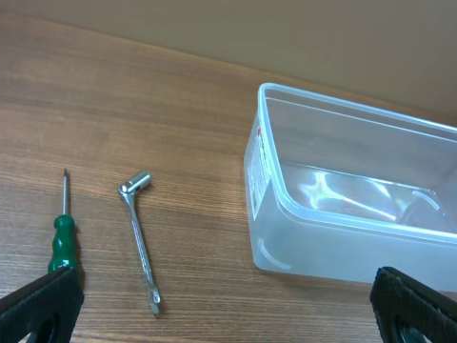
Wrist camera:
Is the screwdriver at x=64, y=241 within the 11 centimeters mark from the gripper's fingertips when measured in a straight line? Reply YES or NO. NO.
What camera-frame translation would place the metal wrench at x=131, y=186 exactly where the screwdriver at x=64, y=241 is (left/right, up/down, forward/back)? 3.4 centimeters to the left; 4.0 centimeters down; 6.1 centimeters back.
